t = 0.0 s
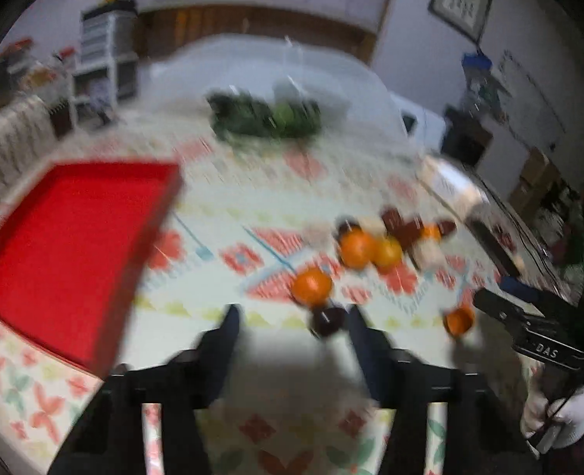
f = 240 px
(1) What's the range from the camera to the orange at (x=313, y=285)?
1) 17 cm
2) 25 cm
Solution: 1
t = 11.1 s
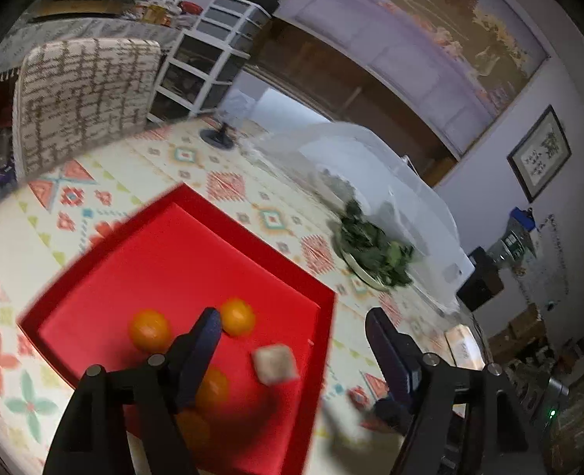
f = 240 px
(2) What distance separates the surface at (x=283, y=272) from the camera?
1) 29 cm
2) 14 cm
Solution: 1
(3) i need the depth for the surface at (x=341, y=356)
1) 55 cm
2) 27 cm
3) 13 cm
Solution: 2
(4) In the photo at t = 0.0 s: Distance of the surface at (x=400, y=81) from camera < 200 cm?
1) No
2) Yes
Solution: 2
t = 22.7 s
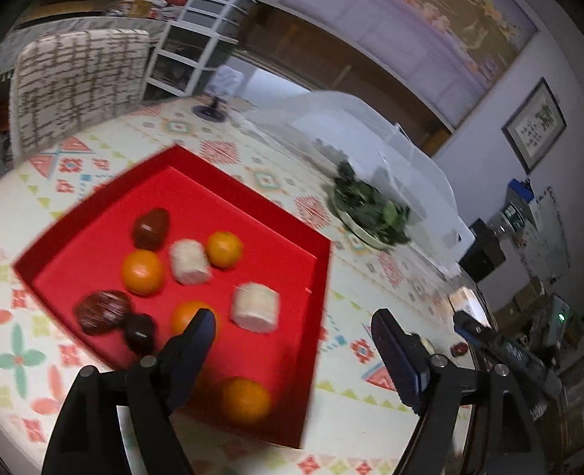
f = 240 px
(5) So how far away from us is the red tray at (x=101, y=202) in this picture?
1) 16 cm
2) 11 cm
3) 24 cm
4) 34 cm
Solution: 1
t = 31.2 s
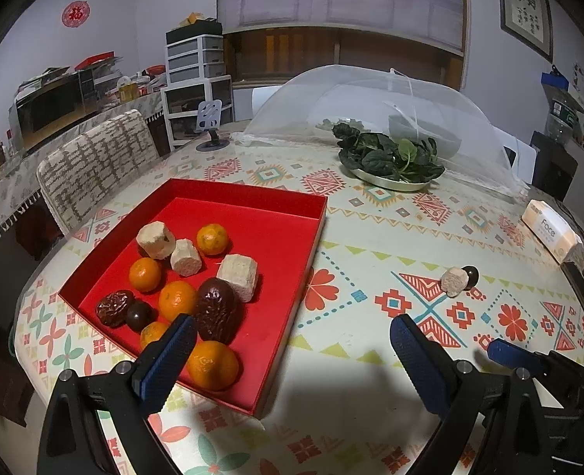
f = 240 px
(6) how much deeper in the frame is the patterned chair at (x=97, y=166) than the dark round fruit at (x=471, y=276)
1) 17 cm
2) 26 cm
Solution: 2
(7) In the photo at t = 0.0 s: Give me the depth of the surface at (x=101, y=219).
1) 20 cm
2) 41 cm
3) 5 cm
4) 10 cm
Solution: 1
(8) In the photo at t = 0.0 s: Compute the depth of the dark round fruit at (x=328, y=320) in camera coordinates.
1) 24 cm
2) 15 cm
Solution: 2
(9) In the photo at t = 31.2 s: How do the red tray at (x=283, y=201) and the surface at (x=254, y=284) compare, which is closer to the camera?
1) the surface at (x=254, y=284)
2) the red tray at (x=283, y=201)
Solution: 1
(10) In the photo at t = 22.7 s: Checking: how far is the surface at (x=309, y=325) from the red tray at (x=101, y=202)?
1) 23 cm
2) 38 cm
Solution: 1
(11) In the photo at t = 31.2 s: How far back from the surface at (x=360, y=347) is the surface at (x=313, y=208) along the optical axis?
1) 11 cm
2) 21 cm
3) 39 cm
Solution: 1
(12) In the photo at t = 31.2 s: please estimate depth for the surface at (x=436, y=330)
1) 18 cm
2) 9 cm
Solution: 1
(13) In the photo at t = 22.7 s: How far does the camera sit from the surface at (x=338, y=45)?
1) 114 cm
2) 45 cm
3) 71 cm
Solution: 1
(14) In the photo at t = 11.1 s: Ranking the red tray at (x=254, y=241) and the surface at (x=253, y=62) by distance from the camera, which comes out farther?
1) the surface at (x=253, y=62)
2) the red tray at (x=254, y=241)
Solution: 1
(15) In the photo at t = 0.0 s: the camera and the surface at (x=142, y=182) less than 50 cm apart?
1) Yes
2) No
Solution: 1
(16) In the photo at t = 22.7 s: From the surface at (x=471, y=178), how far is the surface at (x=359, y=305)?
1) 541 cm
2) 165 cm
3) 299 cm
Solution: 2
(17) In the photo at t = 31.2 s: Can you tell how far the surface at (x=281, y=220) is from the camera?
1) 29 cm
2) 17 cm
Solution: 1
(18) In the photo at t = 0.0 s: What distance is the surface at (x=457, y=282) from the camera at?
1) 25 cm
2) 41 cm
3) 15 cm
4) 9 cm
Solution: 1
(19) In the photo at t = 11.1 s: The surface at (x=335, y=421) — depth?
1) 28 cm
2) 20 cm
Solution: 2
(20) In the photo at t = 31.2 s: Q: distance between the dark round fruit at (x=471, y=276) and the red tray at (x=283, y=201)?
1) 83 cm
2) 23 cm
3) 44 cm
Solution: 2
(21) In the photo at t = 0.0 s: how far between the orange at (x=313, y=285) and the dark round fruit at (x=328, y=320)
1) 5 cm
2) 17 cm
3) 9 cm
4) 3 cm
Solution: 4
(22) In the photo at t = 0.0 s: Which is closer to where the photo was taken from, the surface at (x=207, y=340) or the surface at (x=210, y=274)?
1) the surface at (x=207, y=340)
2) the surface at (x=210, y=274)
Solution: 1
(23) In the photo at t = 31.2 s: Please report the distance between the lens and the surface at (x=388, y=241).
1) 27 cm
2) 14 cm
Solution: 1
